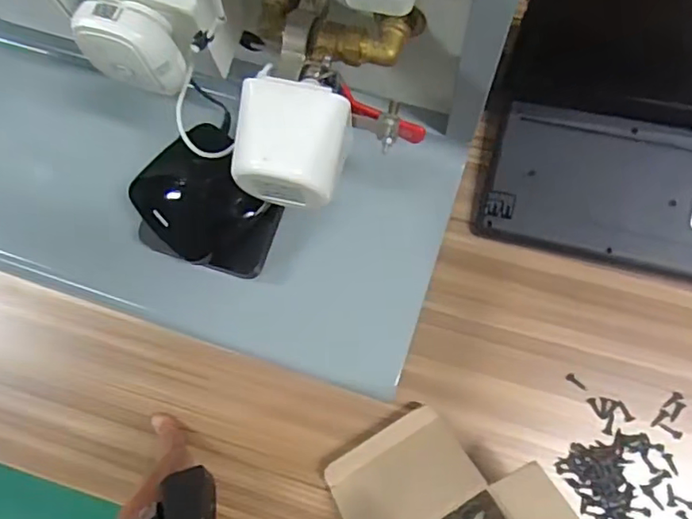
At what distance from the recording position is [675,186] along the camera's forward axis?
1.807 feet

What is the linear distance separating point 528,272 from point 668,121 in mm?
199

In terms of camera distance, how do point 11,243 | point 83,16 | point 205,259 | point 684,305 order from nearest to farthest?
point 83,16, point 205,259, point 684,305, point 11,243

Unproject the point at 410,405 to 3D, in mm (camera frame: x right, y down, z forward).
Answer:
(61, 137, 540)

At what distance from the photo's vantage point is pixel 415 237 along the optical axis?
508 mm

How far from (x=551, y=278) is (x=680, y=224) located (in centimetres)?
13.1

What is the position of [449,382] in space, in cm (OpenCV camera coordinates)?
(9.9, 11.7, 54.9)

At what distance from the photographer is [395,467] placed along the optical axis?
512mm

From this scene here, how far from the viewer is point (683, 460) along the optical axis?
0.518 meters

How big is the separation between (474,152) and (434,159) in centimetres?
12.7

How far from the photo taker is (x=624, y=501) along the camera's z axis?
511mm

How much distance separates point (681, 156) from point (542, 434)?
29.7 centimetres

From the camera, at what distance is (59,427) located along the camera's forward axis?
571 mm

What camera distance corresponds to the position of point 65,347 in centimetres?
59.4

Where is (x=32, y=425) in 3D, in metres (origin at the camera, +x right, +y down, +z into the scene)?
(-0.314, 0.166, 0.573)

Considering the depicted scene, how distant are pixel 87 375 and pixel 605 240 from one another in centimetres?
53.5

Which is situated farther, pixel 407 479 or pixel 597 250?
pixel 597 250

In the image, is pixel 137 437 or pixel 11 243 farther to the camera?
pixel 11 243

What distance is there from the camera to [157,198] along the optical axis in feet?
1.634

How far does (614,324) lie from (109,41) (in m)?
0.491

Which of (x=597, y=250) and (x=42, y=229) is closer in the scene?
(x=597, y=250)

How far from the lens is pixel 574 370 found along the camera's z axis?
0.546 metres

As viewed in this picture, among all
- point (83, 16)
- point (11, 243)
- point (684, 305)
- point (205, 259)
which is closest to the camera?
point (83, 16)
